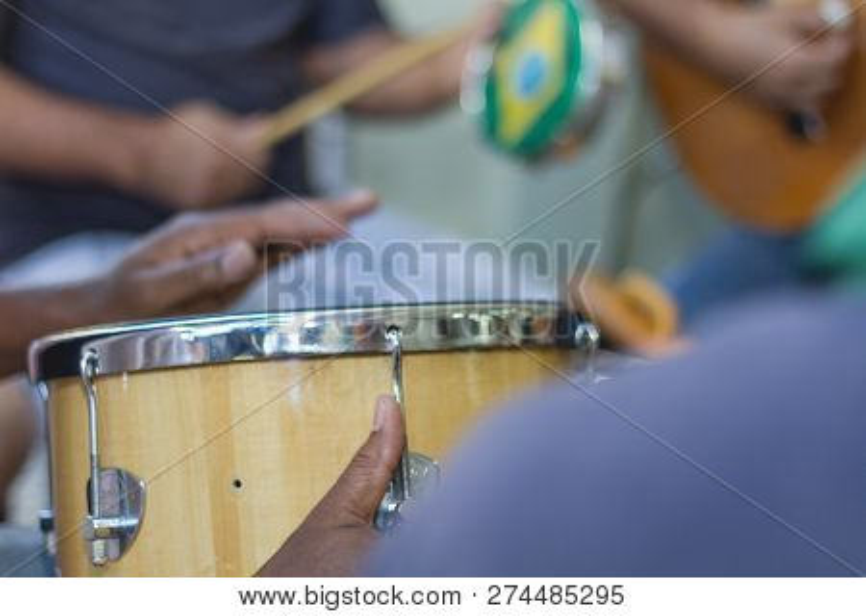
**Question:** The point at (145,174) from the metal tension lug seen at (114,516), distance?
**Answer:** 0.75 m

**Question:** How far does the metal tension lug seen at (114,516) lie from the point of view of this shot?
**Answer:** 1.25 m

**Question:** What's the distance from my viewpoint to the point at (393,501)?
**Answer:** 1.16 m

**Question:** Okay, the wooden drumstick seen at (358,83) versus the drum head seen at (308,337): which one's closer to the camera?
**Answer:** the drum head

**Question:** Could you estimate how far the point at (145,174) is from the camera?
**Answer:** 1.96 m

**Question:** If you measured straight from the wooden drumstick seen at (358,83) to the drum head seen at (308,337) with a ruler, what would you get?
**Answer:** 0.94 m

